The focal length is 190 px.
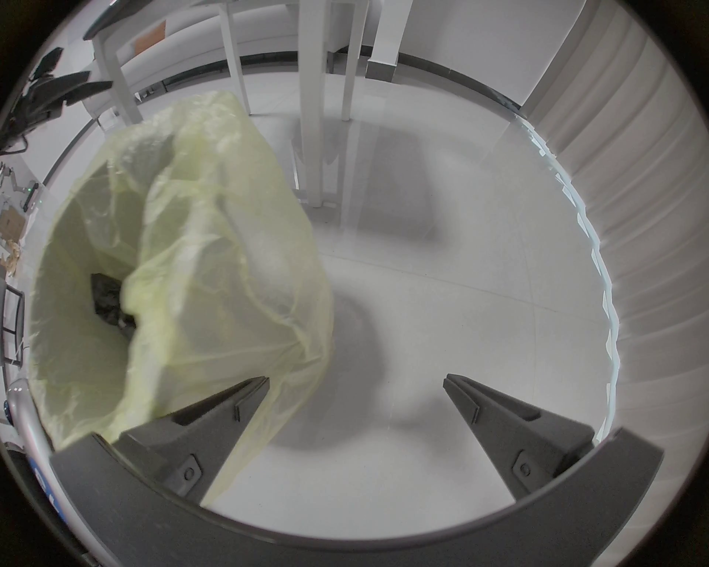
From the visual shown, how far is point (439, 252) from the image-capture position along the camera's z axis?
1.148 feet

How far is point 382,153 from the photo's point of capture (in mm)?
431

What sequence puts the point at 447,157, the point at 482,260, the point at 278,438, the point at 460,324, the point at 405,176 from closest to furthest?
1. the point at 278,438
2. the point at 460,324
3. the point at 482,260
4. the point at 405,176
5. the point at 447,157

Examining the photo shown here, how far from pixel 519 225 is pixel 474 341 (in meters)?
0.387

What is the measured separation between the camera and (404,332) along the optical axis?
0.293 meters

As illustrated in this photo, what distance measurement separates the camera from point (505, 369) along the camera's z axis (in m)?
0.291

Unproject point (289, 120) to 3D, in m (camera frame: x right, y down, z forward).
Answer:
(-0.196, -0.495, 0.452)

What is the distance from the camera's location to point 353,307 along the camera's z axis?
29.7 centimetres

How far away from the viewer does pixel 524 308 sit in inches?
13.32

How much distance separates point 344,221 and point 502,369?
413 millimetres

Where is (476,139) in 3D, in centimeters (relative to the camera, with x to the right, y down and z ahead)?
(48.4, -57.3, 56.3)

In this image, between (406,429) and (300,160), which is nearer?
(406,429)

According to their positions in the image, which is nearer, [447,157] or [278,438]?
[278,438]

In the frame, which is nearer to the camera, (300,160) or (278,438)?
(278,438)

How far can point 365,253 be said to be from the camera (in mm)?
329

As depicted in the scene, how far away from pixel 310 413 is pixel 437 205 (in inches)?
18.38

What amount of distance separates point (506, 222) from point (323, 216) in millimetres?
469

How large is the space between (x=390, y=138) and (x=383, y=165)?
0.467 feet

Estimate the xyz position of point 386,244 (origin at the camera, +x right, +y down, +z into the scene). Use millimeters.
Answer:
(58, -73, 341)

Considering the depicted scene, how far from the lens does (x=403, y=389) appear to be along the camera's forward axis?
26.5 centimetres

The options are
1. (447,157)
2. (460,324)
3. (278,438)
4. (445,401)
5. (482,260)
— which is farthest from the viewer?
(447,157)

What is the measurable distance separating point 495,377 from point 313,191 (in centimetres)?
47.5

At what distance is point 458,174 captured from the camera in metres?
0.448
